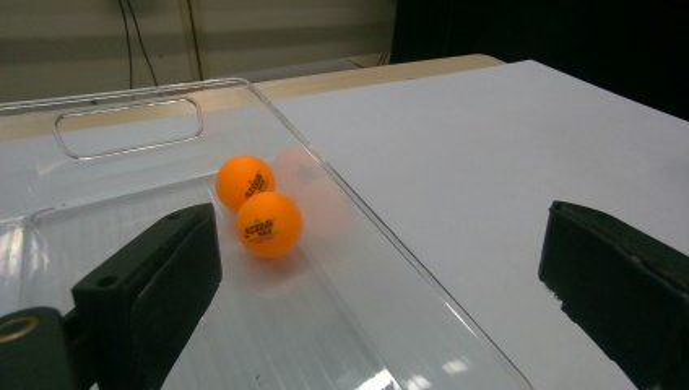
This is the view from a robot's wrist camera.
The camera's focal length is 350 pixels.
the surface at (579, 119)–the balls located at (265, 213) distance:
44.4 centimetres
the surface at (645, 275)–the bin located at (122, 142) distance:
36.1 centimetres
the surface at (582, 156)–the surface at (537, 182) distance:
9.4 centimetres
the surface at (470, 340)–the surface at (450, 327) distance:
1.2 centimetres
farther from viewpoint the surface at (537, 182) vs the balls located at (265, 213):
The surface at (537, 182)
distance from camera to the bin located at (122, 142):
31.3 centimetres
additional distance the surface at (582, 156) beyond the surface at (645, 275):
31.9 centimetres
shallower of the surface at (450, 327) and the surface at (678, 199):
The surface at (450, 327)
